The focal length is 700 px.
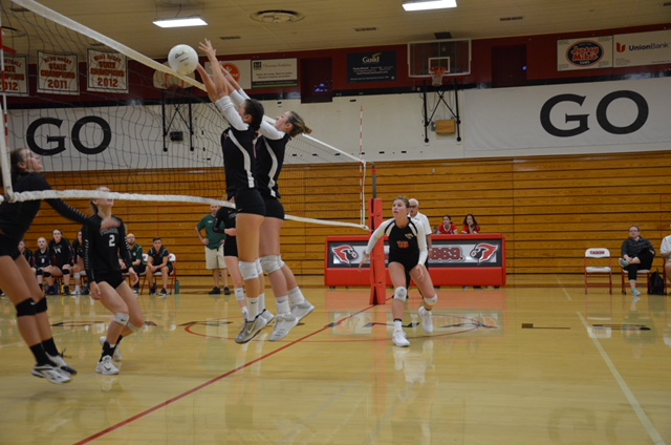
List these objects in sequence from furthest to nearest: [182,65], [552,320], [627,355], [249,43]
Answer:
1. [249,43]
2. [552,320]
3. [627,355]
4. [182,65]

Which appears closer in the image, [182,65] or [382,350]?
[182,65]

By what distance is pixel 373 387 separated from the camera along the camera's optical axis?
18.6 feet

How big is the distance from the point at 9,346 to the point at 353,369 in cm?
438

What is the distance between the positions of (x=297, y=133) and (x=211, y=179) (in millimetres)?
14132

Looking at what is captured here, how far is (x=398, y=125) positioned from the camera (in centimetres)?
2005

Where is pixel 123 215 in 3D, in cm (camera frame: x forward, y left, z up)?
(2095, 636, 20)

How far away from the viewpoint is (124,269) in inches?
629

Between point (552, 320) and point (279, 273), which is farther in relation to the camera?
point (552, 320)

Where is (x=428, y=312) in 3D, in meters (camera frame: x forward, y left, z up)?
(9.12, -1.21, -1.17)

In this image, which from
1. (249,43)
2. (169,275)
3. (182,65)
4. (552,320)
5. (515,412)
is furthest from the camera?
(249,43)

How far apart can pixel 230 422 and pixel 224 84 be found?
2.68m

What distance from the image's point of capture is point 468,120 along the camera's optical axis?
64.3 feet

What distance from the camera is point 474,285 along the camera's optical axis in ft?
51.7

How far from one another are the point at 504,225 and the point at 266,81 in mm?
8134

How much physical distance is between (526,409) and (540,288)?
1142 centimetres

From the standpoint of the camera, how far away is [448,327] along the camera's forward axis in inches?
375

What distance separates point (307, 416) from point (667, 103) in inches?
670

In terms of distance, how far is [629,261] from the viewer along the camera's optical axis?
1444 centimetres

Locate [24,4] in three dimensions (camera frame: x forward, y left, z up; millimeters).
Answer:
(5133, 2282, 1597)

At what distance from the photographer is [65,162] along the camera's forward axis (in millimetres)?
21344

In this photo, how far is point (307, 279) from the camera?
1931 cm

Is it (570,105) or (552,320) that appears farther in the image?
(570,105)
